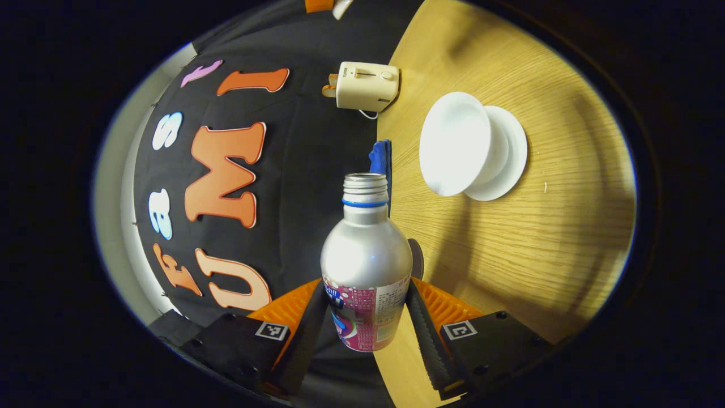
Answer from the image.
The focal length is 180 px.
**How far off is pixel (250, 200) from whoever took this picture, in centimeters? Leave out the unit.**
47.4

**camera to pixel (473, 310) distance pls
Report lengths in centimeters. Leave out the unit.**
7.6

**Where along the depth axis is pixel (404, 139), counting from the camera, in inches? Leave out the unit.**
12.9

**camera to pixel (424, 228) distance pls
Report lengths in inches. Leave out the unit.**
9.1

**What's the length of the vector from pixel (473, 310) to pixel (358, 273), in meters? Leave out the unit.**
0.075

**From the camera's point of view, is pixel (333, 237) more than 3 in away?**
yes

